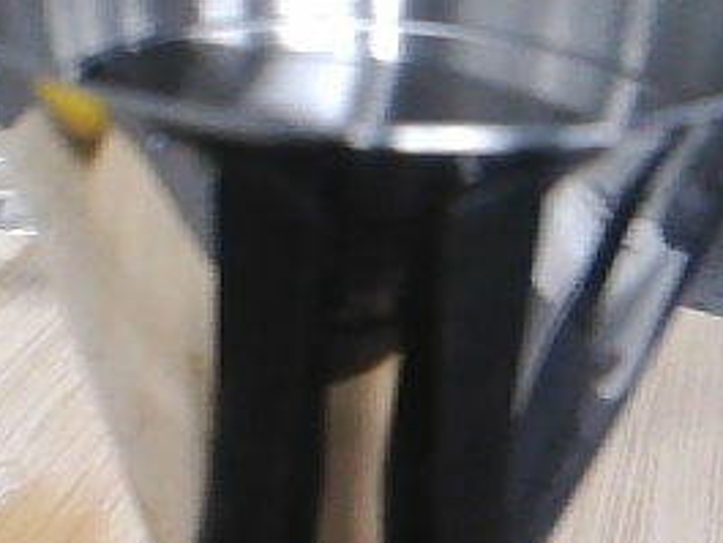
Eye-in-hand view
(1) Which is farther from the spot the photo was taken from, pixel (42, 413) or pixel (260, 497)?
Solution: Pixel (42, 413)
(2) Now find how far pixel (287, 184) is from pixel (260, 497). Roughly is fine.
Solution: 0.02 m
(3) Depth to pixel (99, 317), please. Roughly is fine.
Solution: 0.07 m
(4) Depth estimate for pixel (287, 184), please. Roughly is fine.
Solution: 0.06 m
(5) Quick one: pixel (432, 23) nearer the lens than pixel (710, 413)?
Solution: Yes
